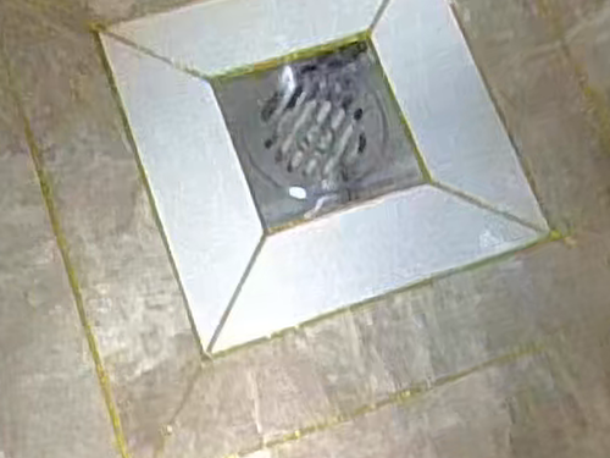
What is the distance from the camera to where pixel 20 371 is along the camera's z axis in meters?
0.51

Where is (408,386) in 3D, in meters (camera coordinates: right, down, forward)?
(0.056, 0.086, 0.520)

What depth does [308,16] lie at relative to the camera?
0.59 metres

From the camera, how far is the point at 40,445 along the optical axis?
0.50 meters

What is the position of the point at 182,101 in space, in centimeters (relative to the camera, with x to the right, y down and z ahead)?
(-7.3, -7.6, 56.9)

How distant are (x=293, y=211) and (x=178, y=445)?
14.7 centimetres

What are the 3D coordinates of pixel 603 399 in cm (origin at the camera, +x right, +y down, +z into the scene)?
(16.3, 9.4, 52.2)

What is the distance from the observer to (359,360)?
0.52 metres

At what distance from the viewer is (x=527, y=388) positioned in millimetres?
521

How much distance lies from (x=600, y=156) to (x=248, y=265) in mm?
218

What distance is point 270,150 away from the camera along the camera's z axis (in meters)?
0.56

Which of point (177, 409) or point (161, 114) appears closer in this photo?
point (177, 409)

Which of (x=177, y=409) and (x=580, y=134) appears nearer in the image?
(x=177, y=409)

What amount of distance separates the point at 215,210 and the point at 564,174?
0.673ft

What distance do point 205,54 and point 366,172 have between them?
0.399 feet

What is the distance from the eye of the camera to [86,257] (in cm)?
53.2

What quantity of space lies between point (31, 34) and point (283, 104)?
15.7 centimetres

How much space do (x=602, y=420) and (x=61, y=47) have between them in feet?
1.24

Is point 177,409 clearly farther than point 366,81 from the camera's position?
No

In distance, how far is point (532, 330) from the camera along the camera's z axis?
53.3 centimetres

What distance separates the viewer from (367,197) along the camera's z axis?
0.56 meters
